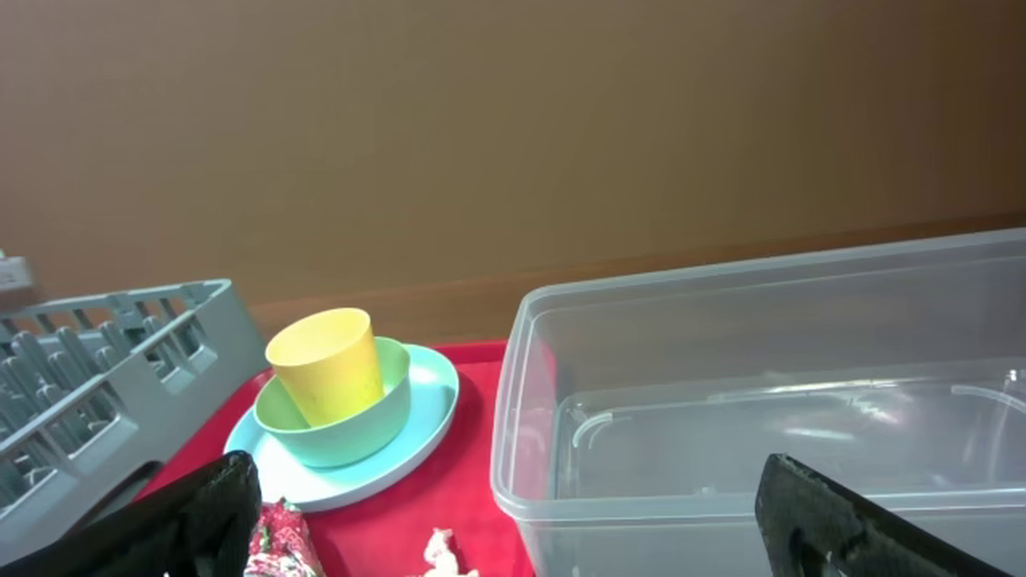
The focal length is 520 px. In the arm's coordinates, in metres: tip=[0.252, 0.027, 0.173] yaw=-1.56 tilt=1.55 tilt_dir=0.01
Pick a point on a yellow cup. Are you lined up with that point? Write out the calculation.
Yellow cup: at (323, 353)
Spot straight below the gripper: below the image
Offset right in the image: about -0.149 m
Offset up in the image: about 0.231 m
Image right, in the arm's axes = (cos(yaw), sin(yaw)) = (cos(-1.56), sin(-1.56)) = (0.011, -1.000)
Image up, in the arm's axes = (-sin(yaw), cos(yaw)) = (1.000, 0.011)
Move = offset right * image right + offset up * image up = -0.149 * (0.011, -1.000) + 0.231 * (1.000, 0.011) = (0.229, 0.152) m
Goal = tip + move = (0.252, 0.027) + (0.229, 0.152) = (0.481, 0.179) m
Length of the move = sqrt(0.229^2 + 0.152^2) = 0.275 m
Lined up (within 0.02 m)? 0.275 >= 0.02, so no
